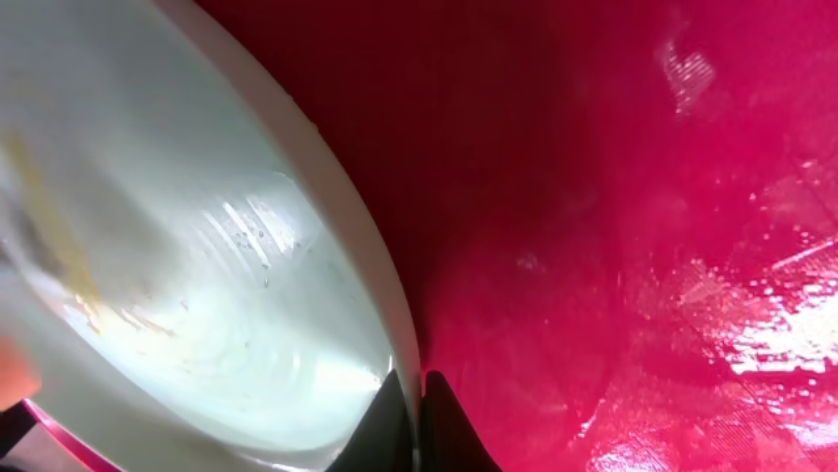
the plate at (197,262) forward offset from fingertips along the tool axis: 3 centimetres.
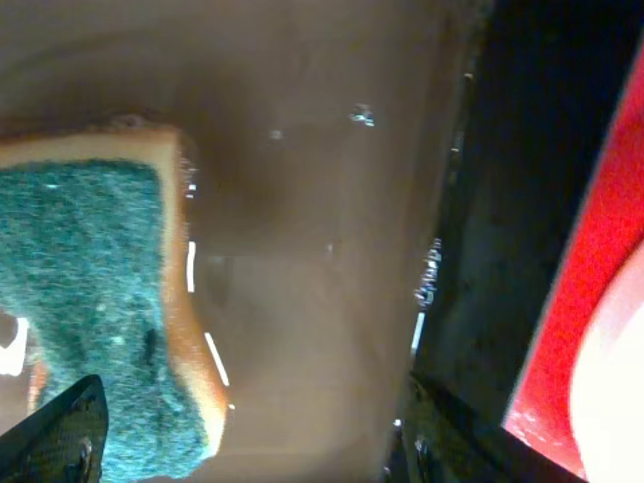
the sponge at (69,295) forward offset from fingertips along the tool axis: 2 centimetres.
